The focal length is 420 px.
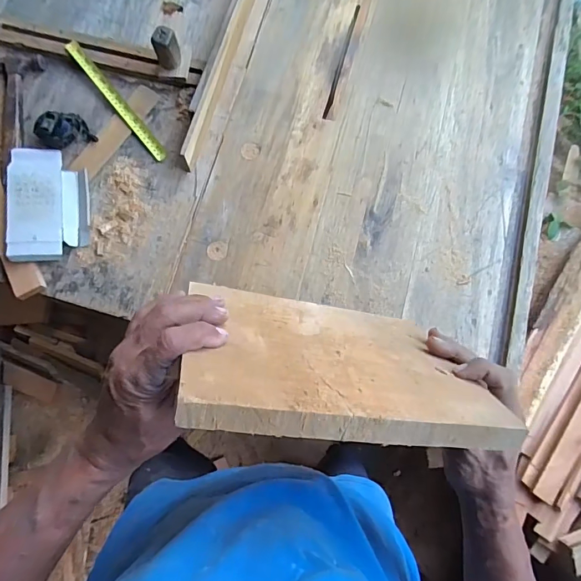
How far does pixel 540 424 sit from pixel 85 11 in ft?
4.109

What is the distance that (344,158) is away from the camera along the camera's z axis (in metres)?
0.774

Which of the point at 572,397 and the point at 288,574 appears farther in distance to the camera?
the point at 572,397

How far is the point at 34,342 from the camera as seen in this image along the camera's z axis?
1138 millimetres

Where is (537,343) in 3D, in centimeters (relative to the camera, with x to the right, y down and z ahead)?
(52.4, 11.2, 88.1)

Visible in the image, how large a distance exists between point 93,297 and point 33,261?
0.372ft

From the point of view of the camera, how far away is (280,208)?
745mm

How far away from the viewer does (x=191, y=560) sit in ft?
0.929

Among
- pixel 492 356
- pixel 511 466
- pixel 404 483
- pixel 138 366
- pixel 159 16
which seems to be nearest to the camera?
pixel 138 366

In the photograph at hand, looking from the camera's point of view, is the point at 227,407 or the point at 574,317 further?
the point at 574,317

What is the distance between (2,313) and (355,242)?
101.9cm

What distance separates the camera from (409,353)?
1.273ft

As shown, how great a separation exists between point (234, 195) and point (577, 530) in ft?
2.932

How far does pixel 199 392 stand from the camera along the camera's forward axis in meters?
0.247

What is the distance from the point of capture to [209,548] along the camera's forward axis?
29.8 cm

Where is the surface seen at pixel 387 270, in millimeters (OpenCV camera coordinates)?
(166, -35, 712)

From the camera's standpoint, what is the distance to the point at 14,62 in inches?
31.57

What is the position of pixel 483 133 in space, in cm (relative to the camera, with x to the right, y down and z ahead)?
(36.8, -29.9, 79.4)

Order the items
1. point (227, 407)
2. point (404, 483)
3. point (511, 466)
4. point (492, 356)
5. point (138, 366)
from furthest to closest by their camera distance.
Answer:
point (404, 483) → point (492, 356) → point (511, 466) → point (138, 366) → point (227, 407)

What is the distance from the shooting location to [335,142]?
784mm

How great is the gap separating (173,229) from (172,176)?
4.06 inches

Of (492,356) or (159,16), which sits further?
(159,16)

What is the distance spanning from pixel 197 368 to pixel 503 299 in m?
0.607
